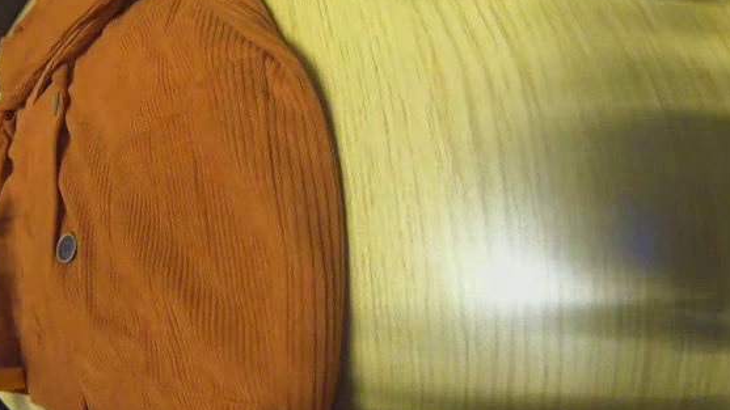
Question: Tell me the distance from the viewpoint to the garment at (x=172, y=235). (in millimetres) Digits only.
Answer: 168

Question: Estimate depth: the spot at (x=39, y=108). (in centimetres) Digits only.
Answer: 28.1

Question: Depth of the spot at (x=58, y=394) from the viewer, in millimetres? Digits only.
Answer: 230

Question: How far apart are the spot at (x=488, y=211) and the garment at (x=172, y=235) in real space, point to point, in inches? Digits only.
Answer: 5.1

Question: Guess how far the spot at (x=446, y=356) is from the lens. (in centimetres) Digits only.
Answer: 11.9

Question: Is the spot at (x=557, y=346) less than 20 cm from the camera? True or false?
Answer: True.

